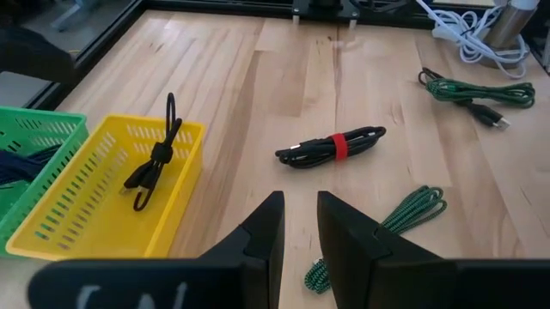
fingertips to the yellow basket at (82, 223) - 0.261 m
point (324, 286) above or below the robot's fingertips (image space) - below
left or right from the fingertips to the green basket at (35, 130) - left
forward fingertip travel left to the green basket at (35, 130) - 0.210 m
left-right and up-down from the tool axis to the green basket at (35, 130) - 0.288 m left; 0.023 m down
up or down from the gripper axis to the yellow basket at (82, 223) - down
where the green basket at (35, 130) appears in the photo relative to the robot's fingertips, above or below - above
